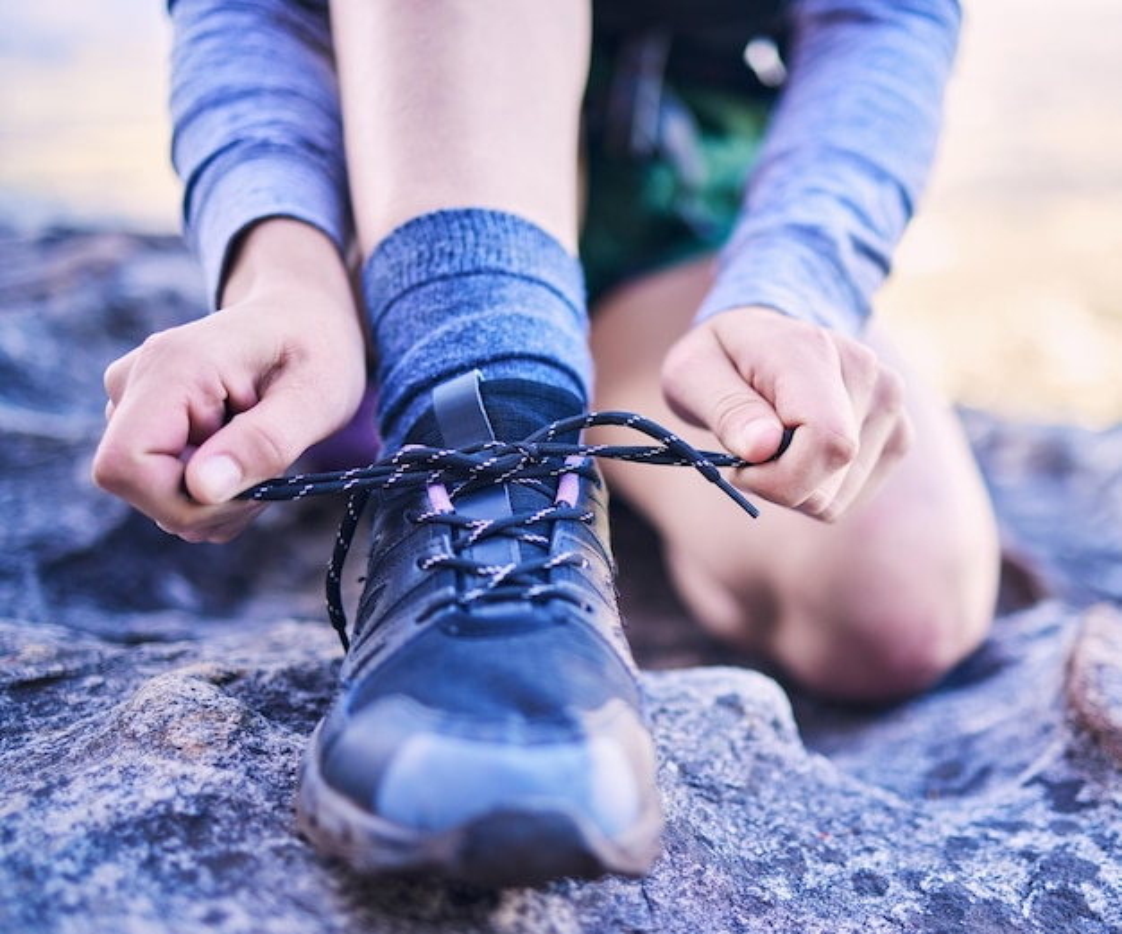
the shoe sole at (475, 839) → the hiking shoe at (486, 680) length = 51 mm
the shoe sole depth = 412 mm
depth of the speckled shoelace at (495, 472) = 528 mm
